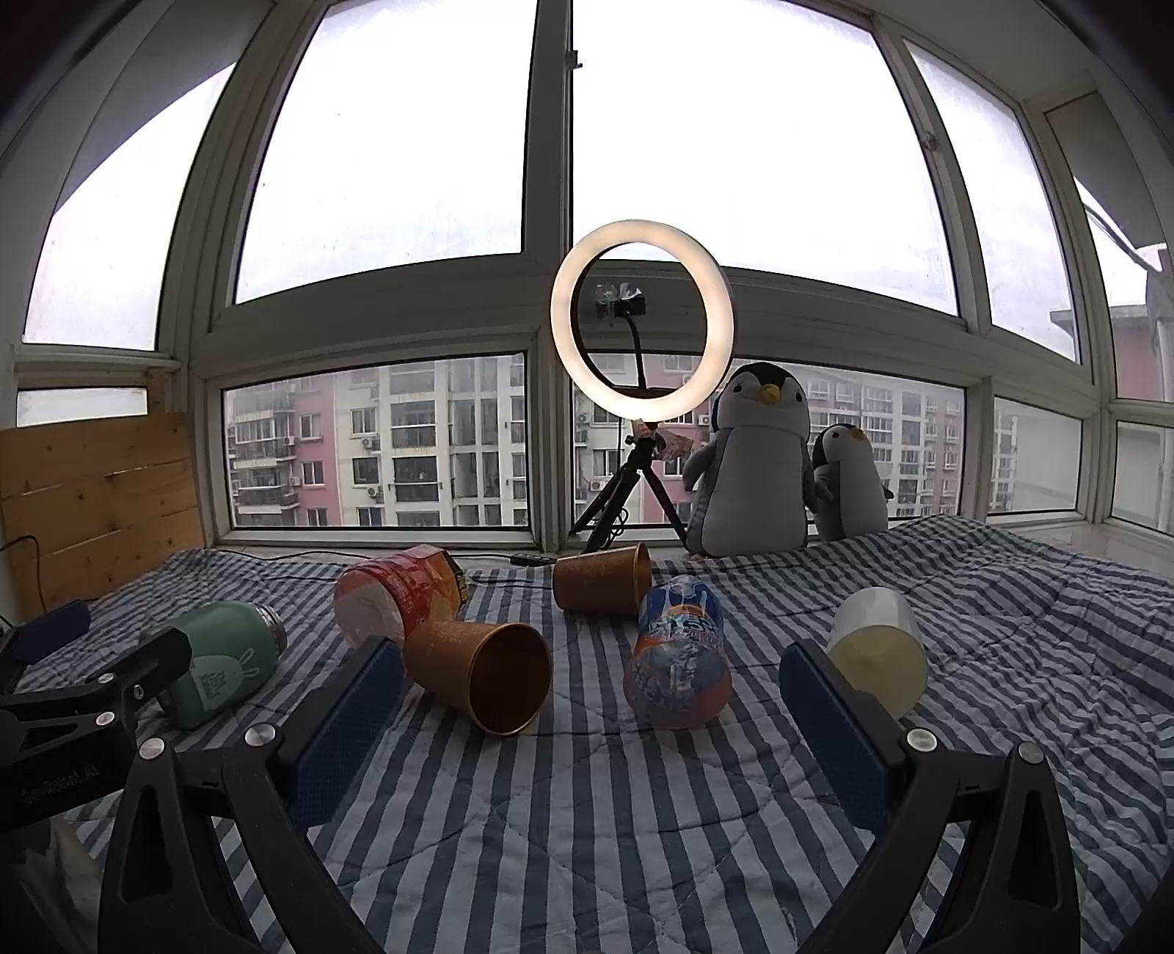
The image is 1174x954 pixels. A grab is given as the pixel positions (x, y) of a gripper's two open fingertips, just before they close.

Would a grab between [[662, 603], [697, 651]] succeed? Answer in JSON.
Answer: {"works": false, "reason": "finger_hits_object"}

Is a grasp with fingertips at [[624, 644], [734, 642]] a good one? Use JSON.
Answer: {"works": true}

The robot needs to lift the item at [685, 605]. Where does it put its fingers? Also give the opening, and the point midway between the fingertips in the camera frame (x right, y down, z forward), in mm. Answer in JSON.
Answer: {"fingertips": [[624, 644], [734, 647]], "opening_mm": 77, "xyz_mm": [62, 95, 299]}

